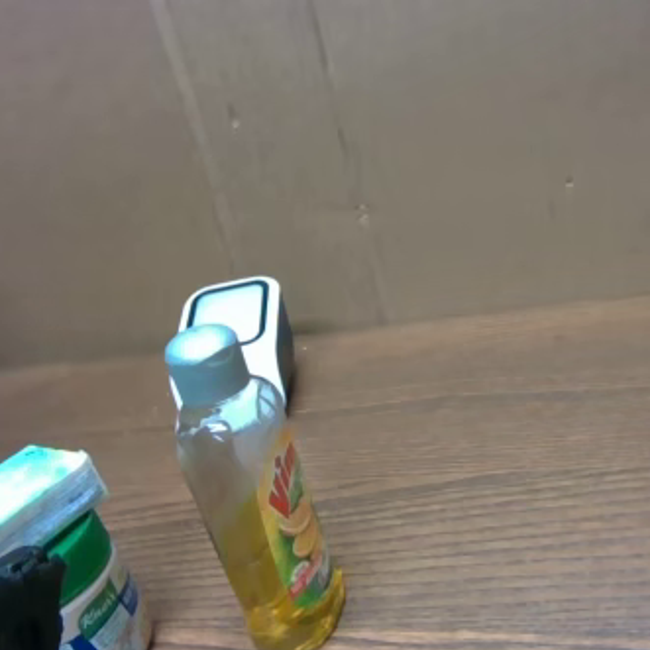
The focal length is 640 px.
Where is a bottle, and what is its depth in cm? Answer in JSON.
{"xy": [236, 450], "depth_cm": 26.2}
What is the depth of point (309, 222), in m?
0.624
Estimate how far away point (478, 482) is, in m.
0.402
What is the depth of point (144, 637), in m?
0.328
